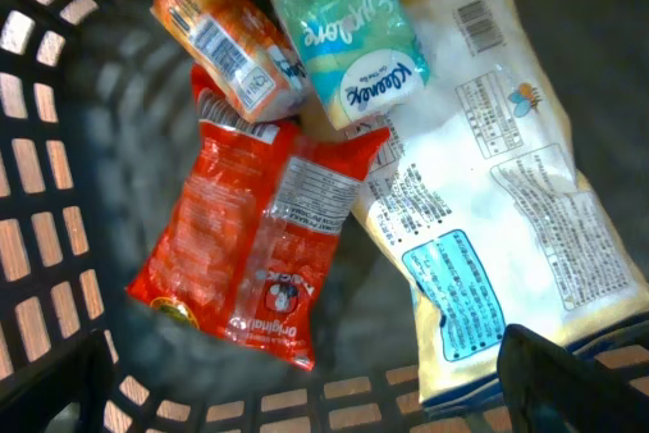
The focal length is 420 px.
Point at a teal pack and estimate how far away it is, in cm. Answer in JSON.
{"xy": [339, 10], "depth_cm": 18.0}
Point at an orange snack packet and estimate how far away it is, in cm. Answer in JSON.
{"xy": [232, 274], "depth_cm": 20.5}
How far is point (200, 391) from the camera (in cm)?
24.8
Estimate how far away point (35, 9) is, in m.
0.191
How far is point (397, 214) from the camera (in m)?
0.215
